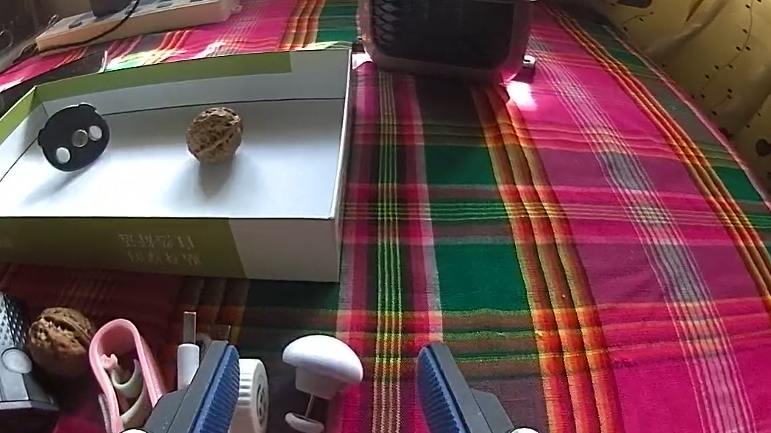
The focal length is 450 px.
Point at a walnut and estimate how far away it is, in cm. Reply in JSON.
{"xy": [215, 134], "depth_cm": 22.3}
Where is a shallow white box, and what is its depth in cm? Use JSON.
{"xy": [151, 253], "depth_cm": 17.4}
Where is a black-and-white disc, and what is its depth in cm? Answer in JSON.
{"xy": [76, 137], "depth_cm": 24.1}
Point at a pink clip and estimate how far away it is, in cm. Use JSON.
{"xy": [122, 371], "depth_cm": 14.7}
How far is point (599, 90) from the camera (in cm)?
28.9
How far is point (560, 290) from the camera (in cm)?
16.8
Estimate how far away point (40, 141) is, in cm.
23.1
